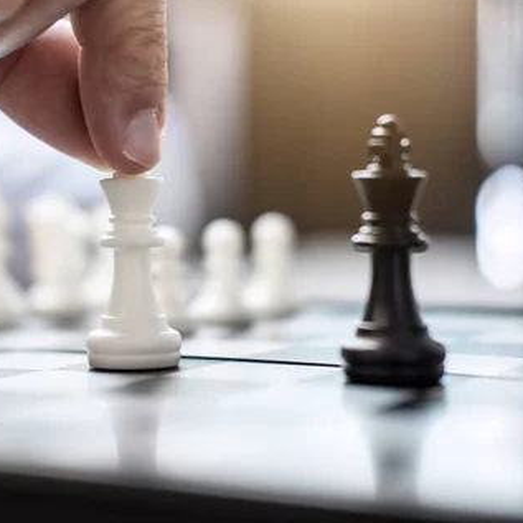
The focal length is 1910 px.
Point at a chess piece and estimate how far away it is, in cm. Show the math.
Position in the image: (391, 284)
Endpoints: (388, 116), (395, 383)
Apparent size = √((395 - 388)² + (383 - 116)²) = 267 px
Physical size ≈ 7.5 cm
Depth = focal length · physical size / apparent size = 1910 · 7.5 / 267 = 53.7 cm
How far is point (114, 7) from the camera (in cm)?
54.7
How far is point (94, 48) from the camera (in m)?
0.55
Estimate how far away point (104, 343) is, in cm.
55.6
